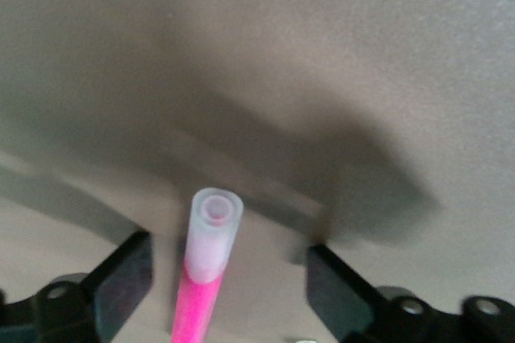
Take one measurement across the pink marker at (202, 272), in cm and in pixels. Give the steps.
Physical size ≈ 1.5 cm
Opposite edges: (182, 269), (223, 277)
Size in the image = √((223 − 182)² + (277 − 269)²) = 42 px
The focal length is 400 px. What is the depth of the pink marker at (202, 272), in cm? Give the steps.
Depth = focal length × physical size ÷ size in the image = 400 × 1.5 ÷ 42 = 14.3 cm
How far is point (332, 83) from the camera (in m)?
0.092
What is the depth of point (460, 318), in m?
0.100
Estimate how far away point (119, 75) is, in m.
0.097
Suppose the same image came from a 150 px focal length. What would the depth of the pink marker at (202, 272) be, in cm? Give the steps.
Depth = focal length × physical size ÷ size in the image = 150 × 1.5 ÷ 42 = 5.4 cm
